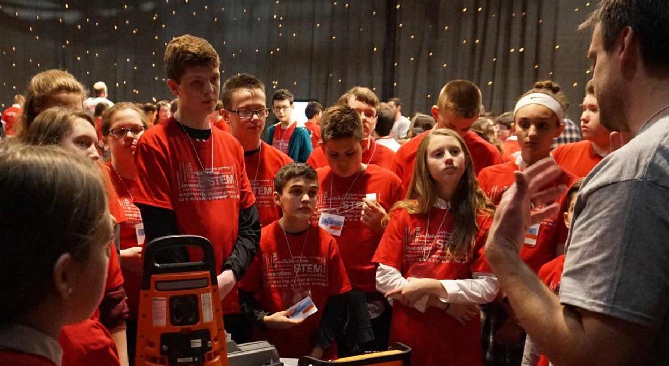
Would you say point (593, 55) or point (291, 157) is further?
point (291, 157)

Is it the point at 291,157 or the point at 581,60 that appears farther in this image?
the point at 581,60

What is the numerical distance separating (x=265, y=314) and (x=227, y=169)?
25.5 inches

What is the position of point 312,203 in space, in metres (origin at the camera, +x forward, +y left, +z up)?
(2.93, 0.10, -0.09)

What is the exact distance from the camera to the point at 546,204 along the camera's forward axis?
1.65 meters

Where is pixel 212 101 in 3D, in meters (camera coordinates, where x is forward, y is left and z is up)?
(2.53, 0.49, 0.33)

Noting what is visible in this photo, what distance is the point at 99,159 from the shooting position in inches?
92.7

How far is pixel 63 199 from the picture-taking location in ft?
2.82

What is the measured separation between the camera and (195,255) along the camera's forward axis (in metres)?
2.43

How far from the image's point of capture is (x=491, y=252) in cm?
129

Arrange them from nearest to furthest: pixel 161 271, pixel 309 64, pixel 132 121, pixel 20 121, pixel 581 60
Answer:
pixel 161 271 → pixel 20 121 → pixel 132 121 → pixel 581 60 → pixel 309 64

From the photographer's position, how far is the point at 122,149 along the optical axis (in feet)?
9.55

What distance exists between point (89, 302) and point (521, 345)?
7.90 feet

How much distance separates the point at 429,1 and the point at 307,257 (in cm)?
839

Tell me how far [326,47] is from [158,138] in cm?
918

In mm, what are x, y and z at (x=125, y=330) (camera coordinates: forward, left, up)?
(1977, 668, -471)

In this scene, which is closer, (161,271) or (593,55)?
(593,55)

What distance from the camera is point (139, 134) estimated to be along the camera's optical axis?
306 centimetres

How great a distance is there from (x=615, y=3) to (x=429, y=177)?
1.65 m

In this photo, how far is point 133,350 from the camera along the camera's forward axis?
2.55 meters

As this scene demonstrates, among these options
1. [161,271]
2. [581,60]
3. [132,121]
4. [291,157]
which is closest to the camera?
[161,271]

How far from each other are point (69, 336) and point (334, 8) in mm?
10519

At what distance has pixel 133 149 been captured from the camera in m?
2.92
